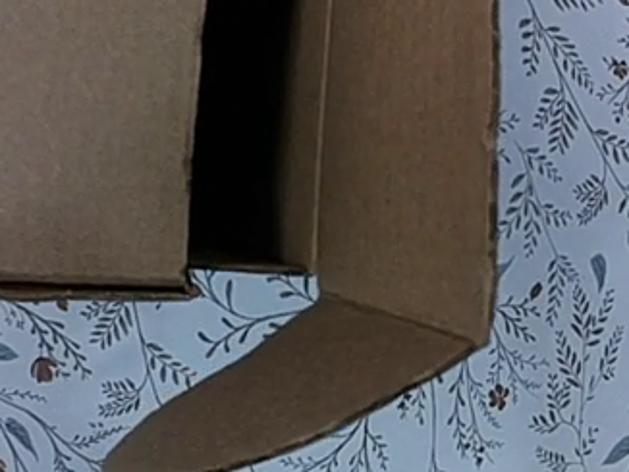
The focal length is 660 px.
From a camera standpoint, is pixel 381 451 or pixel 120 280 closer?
pixel 120 280

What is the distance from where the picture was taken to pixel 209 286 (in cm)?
30.7

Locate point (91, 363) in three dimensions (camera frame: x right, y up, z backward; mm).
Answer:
(-104, -59, -292)

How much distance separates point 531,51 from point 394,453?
0.776 ft

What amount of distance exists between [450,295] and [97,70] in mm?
74

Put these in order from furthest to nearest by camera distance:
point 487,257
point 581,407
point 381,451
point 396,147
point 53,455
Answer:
point 581,407 → point 381,451 → point 53,455 → point 396,147 → point 487,257

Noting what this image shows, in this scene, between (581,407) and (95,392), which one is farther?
(581,407)

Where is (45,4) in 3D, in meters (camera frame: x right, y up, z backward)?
(-0.050, 0.042, -0.109)

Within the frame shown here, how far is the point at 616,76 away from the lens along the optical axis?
0.367 m

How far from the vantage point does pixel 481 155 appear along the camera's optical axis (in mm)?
76

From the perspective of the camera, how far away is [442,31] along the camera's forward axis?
0.086 m

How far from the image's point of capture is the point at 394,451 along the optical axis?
1.099 ft

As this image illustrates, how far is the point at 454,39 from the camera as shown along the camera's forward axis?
83 mm

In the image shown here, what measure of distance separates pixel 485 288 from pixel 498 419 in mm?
305

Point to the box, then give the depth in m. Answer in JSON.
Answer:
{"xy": [43, 27], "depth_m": 0.110}

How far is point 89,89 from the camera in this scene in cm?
11.3

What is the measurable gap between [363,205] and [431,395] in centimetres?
25.3

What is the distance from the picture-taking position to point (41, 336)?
0.285 m
